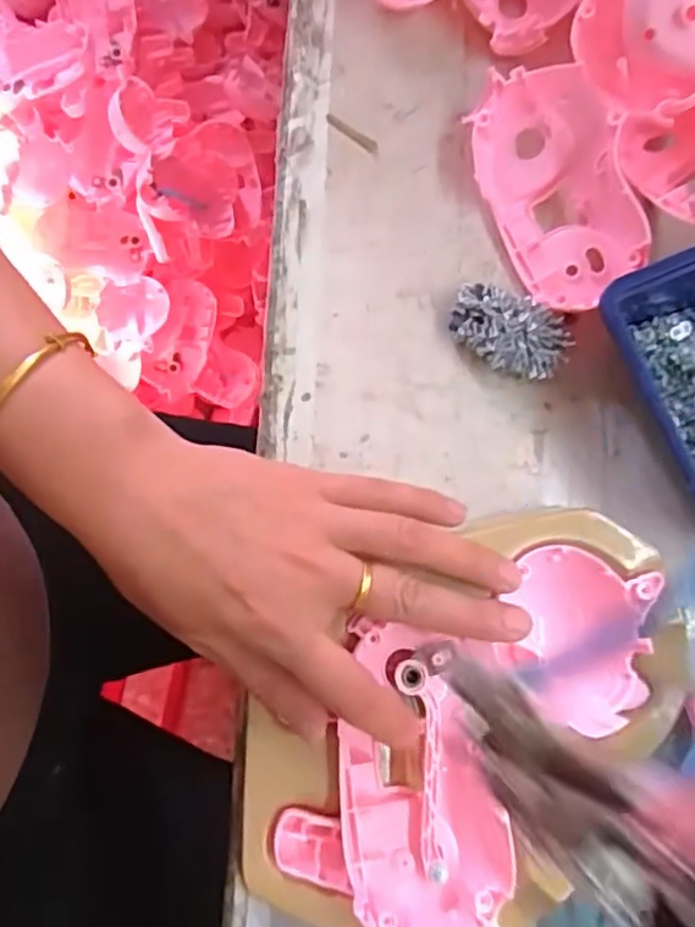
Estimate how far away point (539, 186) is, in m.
0.34
